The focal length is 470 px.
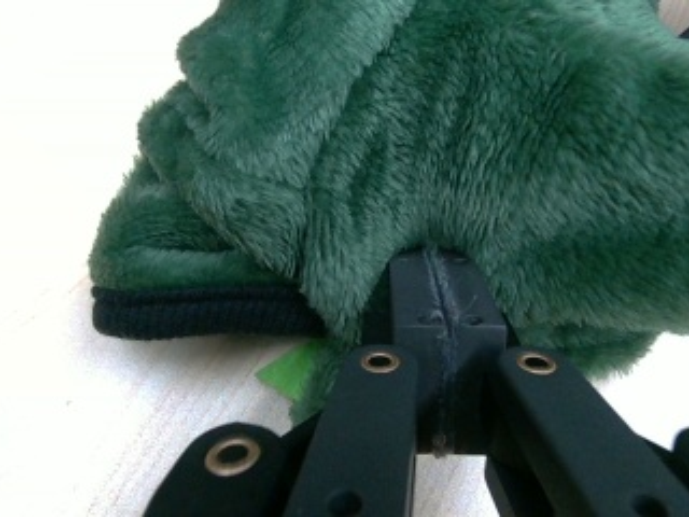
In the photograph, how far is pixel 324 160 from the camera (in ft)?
0.32

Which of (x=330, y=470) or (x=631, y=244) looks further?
(x=631, y=244)

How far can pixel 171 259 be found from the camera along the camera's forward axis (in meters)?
0.10

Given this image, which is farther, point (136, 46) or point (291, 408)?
point (136, 46)

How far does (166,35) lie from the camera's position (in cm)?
16.0

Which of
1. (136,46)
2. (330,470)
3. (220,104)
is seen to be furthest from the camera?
(136,46)

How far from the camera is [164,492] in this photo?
52mm

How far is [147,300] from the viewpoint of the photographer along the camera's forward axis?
0.10m

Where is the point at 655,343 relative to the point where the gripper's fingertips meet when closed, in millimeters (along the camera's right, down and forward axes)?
(62, 16, 6)

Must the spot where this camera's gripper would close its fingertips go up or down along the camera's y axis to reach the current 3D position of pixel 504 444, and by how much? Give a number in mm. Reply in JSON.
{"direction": "down", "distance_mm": 22}

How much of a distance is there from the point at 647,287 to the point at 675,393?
49mm

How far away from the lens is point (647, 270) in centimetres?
8.3

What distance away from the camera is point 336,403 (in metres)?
0.06

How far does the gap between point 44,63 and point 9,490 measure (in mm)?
123

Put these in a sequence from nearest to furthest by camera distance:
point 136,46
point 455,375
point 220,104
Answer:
point 455,375 < point 220,104 < point 136,46

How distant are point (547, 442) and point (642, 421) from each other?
76mm

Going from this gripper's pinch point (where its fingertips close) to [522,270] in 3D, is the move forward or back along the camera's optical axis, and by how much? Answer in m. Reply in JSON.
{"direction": "back", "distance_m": 0.027}

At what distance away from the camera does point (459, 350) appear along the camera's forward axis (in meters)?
0.07

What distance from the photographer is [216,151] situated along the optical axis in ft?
0.32

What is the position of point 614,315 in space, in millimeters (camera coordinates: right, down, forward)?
(55, 12, 89)

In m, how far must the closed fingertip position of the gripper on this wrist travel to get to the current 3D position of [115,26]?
0.14

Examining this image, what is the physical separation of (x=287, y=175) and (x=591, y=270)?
6.4 cm

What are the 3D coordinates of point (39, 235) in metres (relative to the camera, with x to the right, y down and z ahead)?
(-0.078, -0.006, 0.127)

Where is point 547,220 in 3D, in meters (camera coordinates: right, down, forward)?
(0.041, -0.008, 0.090)

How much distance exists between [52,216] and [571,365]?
13.0 centimetres

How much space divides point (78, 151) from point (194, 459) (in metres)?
0.11

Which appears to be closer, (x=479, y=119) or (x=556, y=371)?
(x=556, y=371)
